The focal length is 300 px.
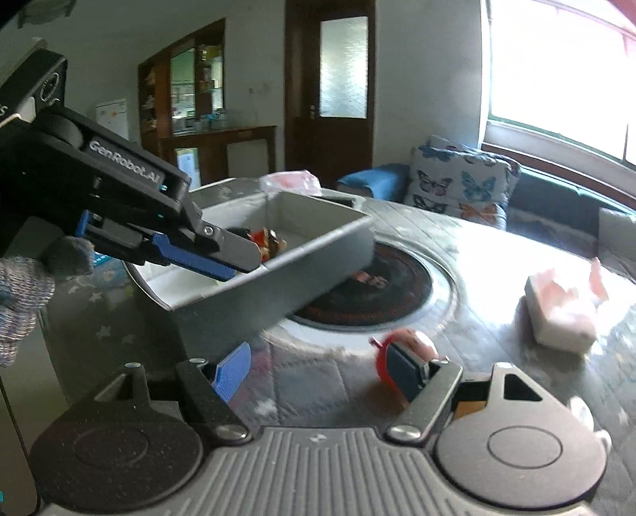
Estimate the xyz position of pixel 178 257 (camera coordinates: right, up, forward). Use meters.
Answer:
(-0.088, 0.012, 0.173)

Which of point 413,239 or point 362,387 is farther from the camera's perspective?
point 413,239

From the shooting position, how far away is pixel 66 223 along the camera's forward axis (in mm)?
98

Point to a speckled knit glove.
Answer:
[22,293]

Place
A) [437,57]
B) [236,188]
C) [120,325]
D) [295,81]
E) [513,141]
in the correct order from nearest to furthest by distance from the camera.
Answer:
[120,325], [236,188], [437,57], [513,141], [295,81]

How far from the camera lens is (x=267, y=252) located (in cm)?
36.8

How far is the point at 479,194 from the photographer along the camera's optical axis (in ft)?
4.58

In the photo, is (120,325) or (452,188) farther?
(452,188)

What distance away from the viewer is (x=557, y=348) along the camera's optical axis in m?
0.24

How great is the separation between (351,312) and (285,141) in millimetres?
2474

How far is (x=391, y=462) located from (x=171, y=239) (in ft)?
0.43

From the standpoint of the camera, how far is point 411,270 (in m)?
0.41

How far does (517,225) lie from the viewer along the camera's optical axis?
4.728 ft

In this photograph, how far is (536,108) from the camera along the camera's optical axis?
66.65 inches

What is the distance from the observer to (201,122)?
244.0cm

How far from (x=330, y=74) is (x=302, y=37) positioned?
1.492ft

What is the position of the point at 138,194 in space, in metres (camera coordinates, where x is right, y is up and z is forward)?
(-0.067, 0.030, 0.093)

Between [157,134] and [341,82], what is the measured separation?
283.4cm
